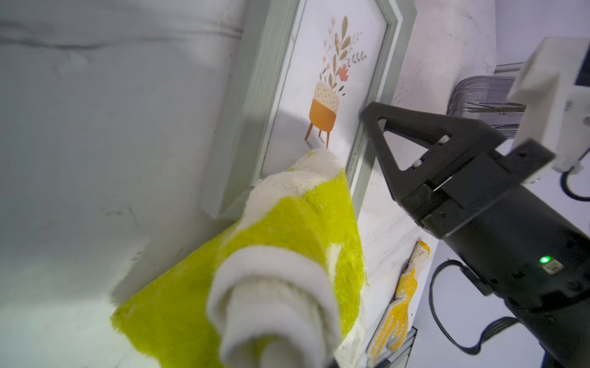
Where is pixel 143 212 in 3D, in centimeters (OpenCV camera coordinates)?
(-7.2, 1.4, 10.0)

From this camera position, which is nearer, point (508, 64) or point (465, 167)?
point (465, 167)

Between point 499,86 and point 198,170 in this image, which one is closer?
point 198,170

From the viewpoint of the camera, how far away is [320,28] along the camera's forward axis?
0.449ft

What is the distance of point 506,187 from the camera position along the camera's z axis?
10.9 centimetres

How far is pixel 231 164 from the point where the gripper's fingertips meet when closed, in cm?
6.8

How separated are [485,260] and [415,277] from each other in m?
0.334

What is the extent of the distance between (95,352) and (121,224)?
0.060m

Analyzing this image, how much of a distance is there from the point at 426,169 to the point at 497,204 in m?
0.040

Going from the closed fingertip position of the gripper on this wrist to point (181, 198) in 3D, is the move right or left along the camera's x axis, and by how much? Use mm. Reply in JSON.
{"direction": "left", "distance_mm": 59}

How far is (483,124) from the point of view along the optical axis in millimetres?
127

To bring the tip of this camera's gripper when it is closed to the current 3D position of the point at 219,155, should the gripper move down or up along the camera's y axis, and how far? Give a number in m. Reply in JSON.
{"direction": "up", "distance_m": 0.064}

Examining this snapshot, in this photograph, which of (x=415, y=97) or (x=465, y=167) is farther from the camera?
(x=415, y=97)

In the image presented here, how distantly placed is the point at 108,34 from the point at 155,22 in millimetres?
19

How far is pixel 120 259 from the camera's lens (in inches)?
3.84

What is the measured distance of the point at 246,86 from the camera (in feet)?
0.349

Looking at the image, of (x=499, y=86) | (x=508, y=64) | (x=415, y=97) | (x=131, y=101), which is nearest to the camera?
(x=131, y=101)

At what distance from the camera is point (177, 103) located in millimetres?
100

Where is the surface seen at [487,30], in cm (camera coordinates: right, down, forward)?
(40.2, -29.2, 42.4)

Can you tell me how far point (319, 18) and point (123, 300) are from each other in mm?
187

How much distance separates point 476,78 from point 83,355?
0.515m

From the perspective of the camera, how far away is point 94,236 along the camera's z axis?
0.090 m

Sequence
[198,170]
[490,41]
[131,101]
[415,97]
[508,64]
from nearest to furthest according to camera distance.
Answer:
[131,101], [198,170], [415,97], [490,41], [508,64]

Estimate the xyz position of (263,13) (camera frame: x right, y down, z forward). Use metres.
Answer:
(-0.015, -0.080, 0.105)

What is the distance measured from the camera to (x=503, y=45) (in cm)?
48.9

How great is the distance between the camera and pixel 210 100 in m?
0.109

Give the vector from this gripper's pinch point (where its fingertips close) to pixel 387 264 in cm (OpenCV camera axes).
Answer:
(14.7, 7.1, 22.6)
